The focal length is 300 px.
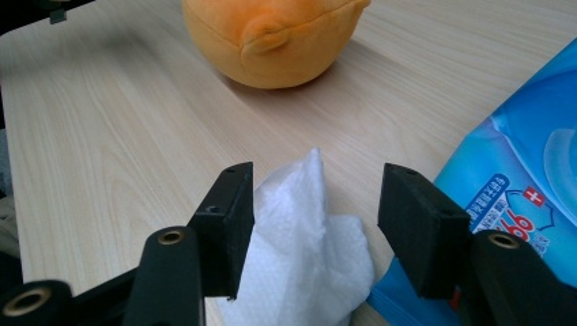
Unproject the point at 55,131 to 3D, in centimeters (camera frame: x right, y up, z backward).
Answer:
(-21.3, 2.9, -26.9)

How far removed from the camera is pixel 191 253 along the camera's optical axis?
0.062m

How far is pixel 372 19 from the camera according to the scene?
1.048ft

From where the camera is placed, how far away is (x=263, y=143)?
224 mm

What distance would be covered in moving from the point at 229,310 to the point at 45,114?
0.277 metres

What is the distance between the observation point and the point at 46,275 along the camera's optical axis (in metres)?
0.179

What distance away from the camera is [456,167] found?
0.417ft

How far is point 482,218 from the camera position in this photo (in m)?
0.104

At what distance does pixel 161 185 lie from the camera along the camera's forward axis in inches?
8.32

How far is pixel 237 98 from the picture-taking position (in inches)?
10.34

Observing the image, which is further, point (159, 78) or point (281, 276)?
point (159, 78)

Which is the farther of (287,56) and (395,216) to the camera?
(287,56)

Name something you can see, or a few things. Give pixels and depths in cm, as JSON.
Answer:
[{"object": "crumpled white wipe", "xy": [305, 238], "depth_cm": 14.2}]

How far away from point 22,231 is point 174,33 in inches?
10.38

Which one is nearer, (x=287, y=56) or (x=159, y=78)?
(x=287, y=56)

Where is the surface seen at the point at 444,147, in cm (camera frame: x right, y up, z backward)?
(10.6, 1.1, -20.0)

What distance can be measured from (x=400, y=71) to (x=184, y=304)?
26.0 centimetres

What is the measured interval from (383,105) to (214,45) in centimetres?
13.5
